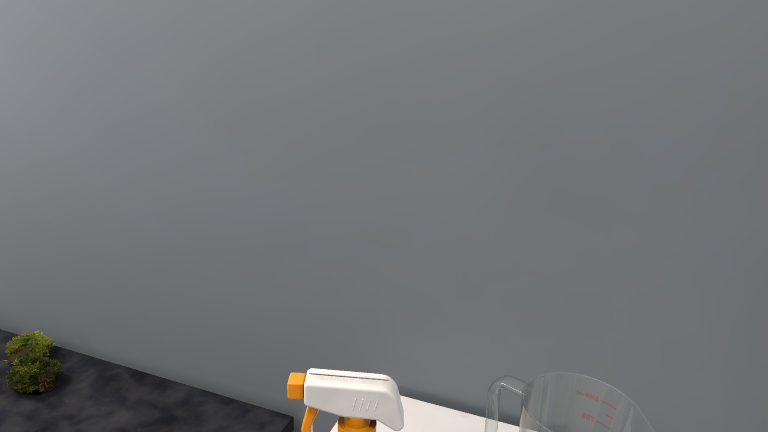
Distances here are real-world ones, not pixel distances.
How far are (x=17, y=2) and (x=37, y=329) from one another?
0.62 metres

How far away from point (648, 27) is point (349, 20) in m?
0.35

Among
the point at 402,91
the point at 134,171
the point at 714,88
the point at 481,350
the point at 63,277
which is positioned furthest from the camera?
the point at 63,277

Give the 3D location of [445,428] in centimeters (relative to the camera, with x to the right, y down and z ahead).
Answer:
(8.3, 28.7, 70.4)

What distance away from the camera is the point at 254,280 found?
0.83 meters

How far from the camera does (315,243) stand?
0.77 metres

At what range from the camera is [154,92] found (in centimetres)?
79.5

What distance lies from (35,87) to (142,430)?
0.59 m

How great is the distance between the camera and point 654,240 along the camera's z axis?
0.61m

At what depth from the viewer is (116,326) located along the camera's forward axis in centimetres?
96.9

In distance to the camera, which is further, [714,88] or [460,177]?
[460,177]

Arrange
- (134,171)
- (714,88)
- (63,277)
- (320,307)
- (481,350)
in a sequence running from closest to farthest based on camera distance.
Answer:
(714,88) < (481,350) < (320,307) < (134,171) < (63,277)

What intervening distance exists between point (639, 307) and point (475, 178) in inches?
9.95

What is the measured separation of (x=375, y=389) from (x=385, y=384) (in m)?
0.01

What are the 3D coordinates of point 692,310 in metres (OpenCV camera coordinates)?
(0.363, 0.111, 0.613)

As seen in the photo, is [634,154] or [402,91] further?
[402,91]

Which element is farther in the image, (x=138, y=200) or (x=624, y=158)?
(x=138, y=200)

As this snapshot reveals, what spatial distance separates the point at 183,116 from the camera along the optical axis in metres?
0.79

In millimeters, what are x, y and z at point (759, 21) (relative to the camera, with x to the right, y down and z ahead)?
(374, -194, 518)

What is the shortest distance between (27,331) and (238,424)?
1.823 feet

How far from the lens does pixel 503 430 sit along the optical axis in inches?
27.76

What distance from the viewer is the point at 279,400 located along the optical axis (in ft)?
2.88

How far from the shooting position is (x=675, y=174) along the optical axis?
1.905ft
